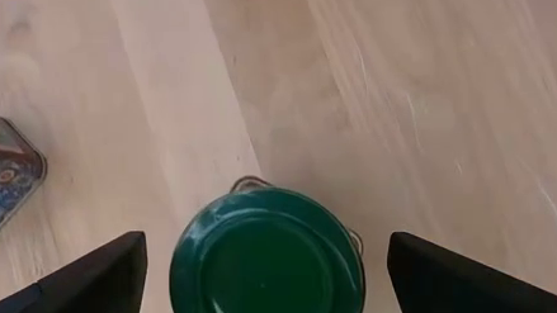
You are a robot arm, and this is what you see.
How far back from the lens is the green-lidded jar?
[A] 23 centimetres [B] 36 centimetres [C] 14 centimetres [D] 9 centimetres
D
